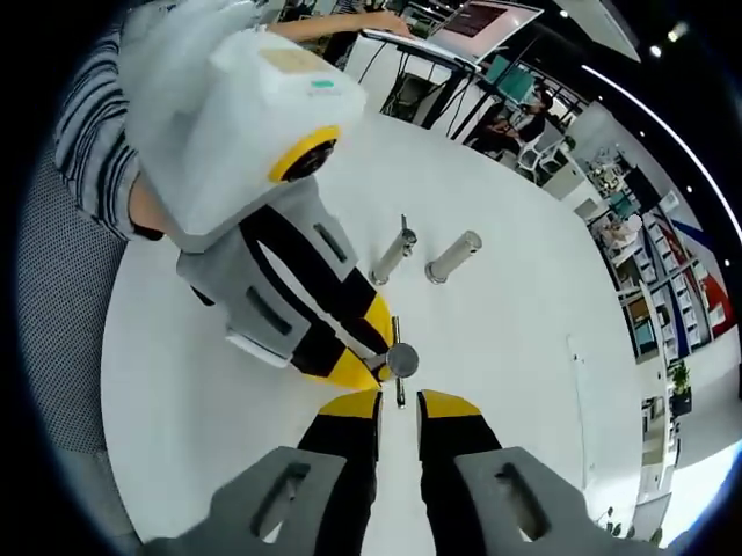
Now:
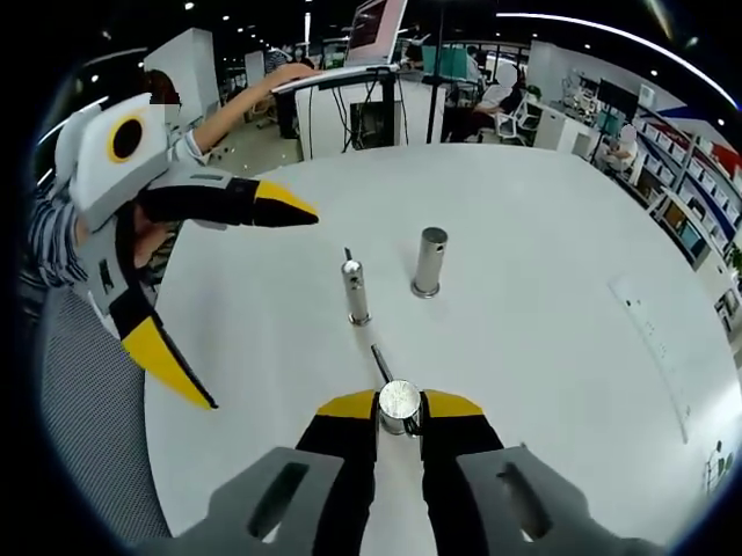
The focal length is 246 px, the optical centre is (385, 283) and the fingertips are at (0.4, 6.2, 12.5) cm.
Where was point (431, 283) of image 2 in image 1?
[443, 273]
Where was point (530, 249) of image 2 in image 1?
[521, 281]
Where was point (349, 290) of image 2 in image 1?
[396, 253]
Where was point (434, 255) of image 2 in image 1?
[463, 254]
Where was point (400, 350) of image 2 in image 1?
[405, 322]
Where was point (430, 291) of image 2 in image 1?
[439, 278]
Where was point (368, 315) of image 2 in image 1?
[387, 279]
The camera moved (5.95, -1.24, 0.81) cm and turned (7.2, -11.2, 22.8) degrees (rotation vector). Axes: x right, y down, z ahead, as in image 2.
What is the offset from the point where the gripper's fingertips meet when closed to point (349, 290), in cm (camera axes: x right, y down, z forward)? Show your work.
Same point in image 1: (396, 253)
Lens distortion: small
Corrected for the turn = (396, 253) rotated by (-7.2, 11.2, -22.8) degrees = (437, 271)
Disparity in x = 437 − 349 = 88 px
Pixels from centre = 437 − 385 = 52 px
Depth = (focal length × move right − pixels from centre × move ahead) / disparity = (246 × 5.95 − 52 × 0.81) / 88 = (1463.7 − 42.12) / 88 = 1421.58 / 88 = 16.2 cm
Right of the camera = (x − centre x) × depth / focal length = (349 − 385) × 16.2 / 246 = -2.4 cm
Down from the camera = (y − centre y) × depth / focal length = (290 − 283) × 16.2 / 246 = 0.5 cm
From the fingertips = (right, down, depth) − fingertips = (-2.4, 0.5, 16.2) − (0.4, 6.2, 12.5) = (-2.8, -5.7, 3.7) cm
Between the fingers? no
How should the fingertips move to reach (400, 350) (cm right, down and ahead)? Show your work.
Same point in image 1: (405, 322)
Lens distortion: small
Corrected for the turn = (405, 322) rotated by (-7.2, 11.2, -22.8) degrees = (476, 335)
Disparity in x = 476 − 400 = 76 px
Pixels from centre = 476 − 385 = 91 px
Depth = (focal length × move right − pixels from centre × move ahead) / disparity = (246 × 5.95 − 91 × 0.81) / 76 = (1463.7 − 73.71) / 76 = 1389.99 / 76 = 18.3 cm
Right of the camera ≈ 1.1 cm
Down from the camera ≈ 5.2 cm
From the fingertips = (right, down, depth) − fingertips = (1.1, 5.2, 18.3) − (0.4, 6.2, 12.5) = (0.7, -1.0, 5.8) cm
Between the fingers? no
